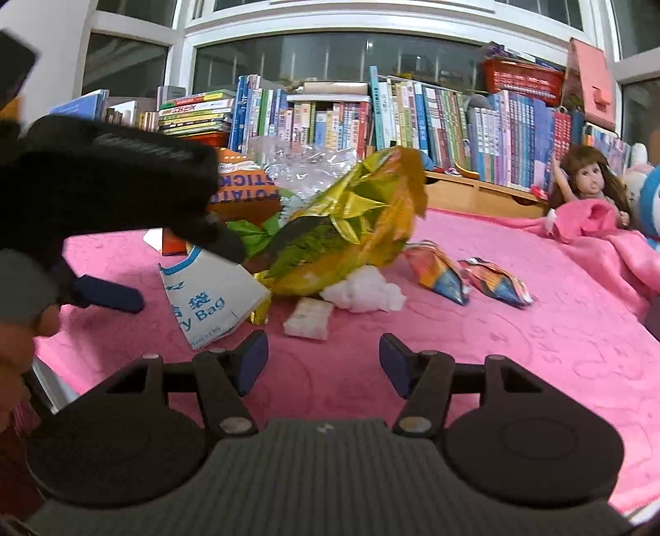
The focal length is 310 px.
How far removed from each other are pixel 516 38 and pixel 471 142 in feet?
1.371

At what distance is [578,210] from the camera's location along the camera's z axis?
421 mm

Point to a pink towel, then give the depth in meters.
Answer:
(515,350), 0.184 meters

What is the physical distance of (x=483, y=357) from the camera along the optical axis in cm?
17.7

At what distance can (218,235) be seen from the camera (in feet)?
0.468

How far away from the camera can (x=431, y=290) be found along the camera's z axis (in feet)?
0.867

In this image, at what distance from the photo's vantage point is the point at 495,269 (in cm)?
26.7

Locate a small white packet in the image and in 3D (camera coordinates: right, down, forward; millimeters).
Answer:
(309, 318), at (-11, 34, 192)

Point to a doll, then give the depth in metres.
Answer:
(585, 185), 0.428 metres

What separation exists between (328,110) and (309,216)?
0.596 metres

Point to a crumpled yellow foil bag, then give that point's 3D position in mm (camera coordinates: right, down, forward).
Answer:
(350, 231), at (14, -20, 188)

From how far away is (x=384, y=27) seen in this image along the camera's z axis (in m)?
0.684

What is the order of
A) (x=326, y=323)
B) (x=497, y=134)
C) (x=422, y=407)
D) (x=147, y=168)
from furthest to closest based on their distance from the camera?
(x=497, y=134), (x=326, y=323), (x=147, y=168), (x=422, y=407)

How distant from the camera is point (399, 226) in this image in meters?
0.211

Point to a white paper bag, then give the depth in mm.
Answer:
[210,297], 202 mm

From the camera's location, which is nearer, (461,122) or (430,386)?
(430,386)

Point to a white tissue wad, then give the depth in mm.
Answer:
(363,288), 208 mm

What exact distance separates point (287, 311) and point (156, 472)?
17.4 cm

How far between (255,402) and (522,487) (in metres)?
0.127

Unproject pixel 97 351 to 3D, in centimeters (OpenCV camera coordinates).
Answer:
(-14.6, 5.5, 14.9)

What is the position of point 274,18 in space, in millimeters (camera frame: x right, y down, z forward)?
(-172, -796, 751)

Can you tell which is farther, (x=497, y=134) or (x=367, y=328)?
(x=497, y=134)

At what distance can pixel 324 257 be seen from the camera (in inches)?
7.66
